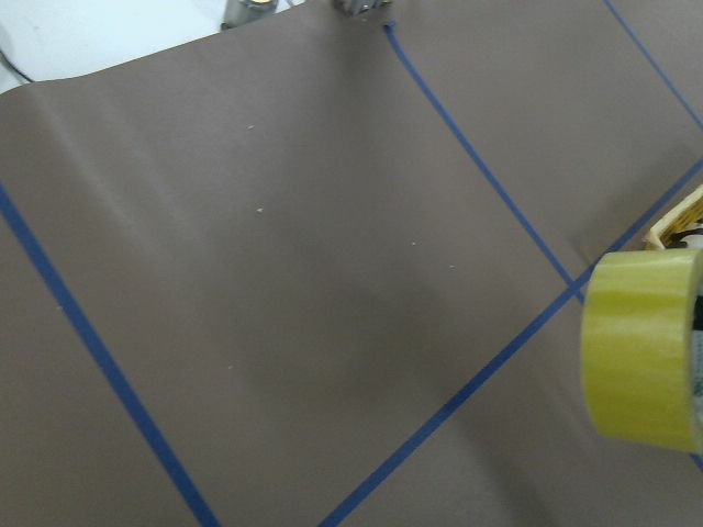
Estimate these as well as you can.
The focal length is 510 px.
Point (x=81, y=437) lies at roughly 335 millimeters from the camera.
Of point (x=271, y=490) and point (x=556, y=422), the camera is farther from point (x=556, y=422).
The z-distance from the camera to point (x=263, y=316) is 406 millimeters.
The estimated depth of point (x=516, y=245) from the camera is 525 millimeters.
